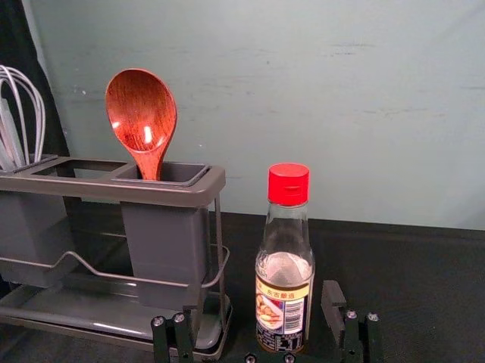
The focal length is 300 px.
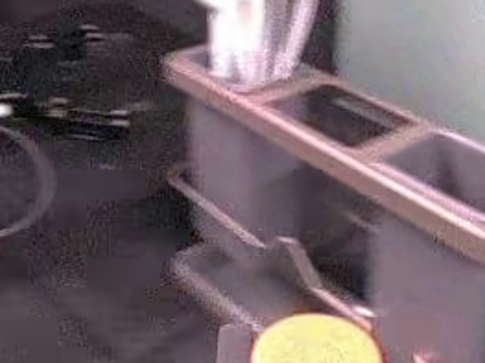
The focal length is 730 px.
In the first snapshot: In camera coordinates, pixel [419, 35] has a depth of 25.0 in.
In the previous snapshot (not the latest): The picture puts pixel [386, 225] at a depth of 18.3 in.
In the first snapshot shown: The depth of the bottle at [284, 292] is 8.8 in.
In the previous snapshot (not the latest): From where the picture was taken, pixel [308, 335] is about 10.6 in away.
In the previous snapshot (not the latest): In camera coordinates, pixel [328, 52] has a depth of 26.7 in.
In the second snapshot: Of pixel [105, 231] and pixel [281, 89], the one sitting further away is pixel [105, 231].
